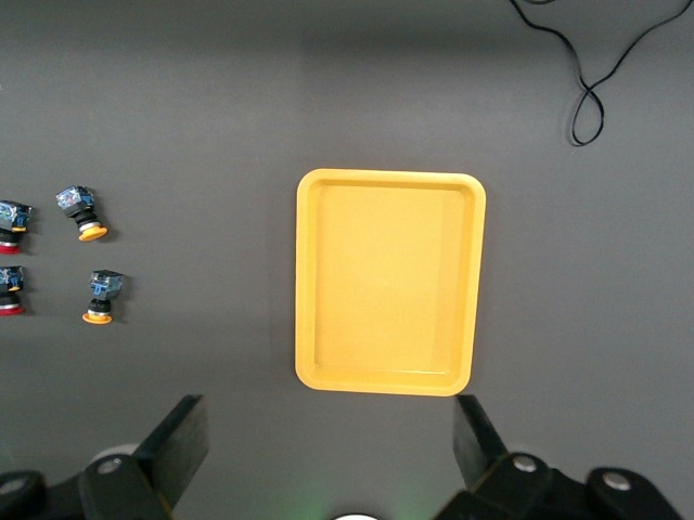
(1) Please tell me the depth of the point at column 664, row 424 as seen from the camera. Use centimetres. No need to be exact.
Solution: 66
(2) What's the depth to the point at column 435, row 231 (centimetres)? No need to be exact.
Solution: 62
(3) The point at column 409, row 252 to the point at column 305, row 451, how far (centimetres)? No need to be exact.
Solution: 38
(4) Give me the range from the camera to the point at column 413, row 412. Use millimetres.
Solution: 676
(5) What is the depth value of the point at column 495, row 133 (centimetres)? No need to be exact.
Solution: 59
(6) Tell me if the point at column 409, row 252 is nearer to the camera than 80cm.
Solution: Yes
